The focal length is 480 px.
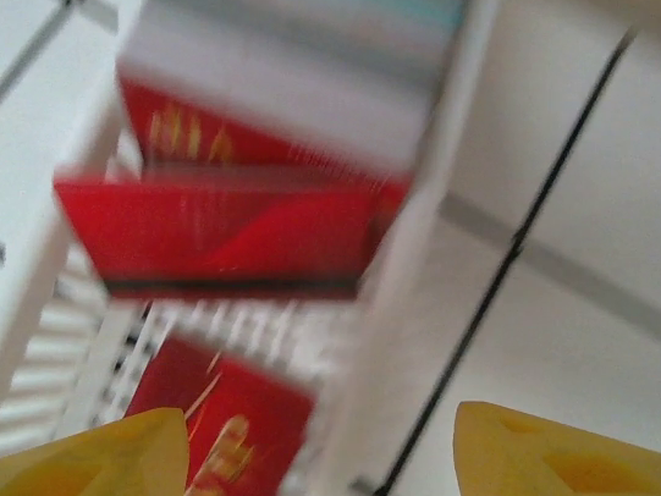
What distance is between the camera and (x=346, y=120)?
124 millimetres

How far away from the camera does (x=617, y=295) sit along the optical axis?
0.175 metres

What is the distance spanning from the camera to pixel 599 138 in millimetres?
187

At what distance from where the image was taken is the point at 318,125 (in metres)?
0.124

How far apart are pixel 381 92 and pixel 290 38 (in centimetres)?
2.9

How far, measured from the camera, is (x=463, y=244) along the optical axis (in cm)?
17.6

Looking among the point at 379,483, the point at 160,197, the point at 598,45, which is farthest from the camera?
the point at 598,45

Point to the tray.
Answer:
(425, 216)

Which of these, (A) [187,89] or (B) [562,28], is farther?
(B) [562,28]

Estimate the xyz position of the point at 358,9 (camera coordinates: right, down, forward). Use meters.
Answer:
(0.007, -0.065, 0.131)

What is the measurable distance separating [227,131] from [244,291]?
0.173 feet

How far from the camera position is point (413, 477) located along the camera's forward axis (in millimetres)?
159

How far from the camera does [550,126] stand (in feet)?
0.616

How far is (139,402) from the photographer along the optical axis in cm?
15.5

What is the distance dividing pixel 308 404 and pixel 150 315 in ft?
0.204

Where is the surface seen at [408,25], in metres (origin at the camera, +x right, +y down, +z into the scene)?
(0.021, -0.060, 0.131)

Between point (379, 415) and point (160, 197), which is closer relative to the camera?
point (160, 197)

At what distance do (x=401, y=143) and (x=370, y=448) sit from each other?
0.101 metres
